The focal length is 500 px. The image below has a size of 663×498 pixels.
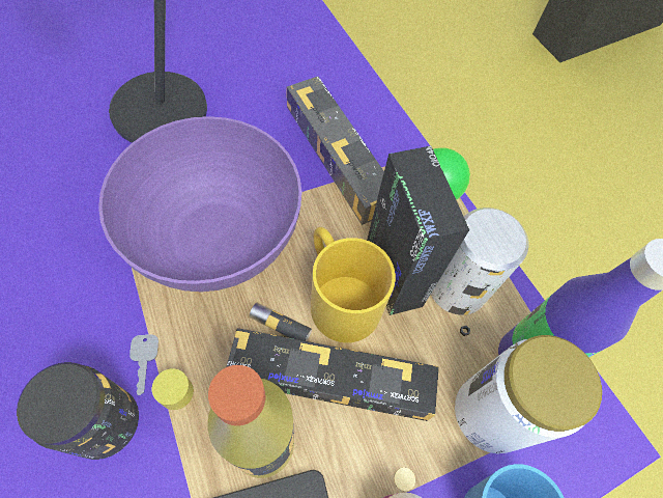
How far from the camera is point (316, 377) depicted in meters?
0.474

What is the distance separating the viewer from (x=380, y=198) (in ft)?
1.579

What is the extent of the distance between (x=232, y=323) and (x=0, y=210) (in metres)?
0.306

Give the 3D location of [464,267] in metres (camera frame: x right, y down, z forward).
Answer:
(0.123, 0.017, 0.463)

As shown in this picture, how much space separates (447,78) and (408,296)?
137.3cm

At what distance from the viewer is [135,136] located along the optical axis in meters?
0.617

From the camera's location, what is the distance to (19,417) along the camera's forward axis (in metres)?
0.378

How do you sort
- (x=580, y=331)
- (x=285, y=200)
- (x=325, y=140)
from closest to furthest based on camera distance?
(x=580, y=331), (x=285, y=200), (x=325, y=140)

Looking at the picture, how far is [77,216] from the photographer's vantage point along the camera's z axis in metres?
0.580

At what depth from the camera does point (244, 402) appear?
0.890 feet

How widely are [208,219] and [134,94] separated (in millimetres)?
208

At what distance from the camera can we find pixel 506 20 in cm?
184.5

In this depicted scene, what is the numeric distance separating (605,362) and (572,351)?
1.028 meters

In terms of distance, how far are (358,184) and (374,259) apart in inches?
4.48

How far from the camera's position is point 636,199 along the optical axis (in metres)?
1.500

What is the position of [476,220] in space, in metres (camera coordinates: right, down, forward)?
(0.133, -0.026, 0.463)

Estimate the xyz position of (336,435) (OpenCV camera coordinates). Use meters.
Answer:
(0.004, 0.180, 0.485)

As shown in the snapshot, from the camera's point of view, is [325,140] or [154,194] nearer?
[154,194]

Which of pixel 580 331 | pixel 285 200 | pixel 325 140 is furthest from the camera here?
pixel 325 140

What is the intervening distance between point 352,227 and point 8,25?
0.580 meters

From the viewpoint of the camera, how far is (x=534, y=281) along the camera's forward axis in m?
1.353

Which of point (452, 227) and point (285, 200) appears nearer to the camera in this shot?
point (452, 227)

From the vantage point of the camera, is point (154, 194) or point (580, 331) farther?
point (154, 194)
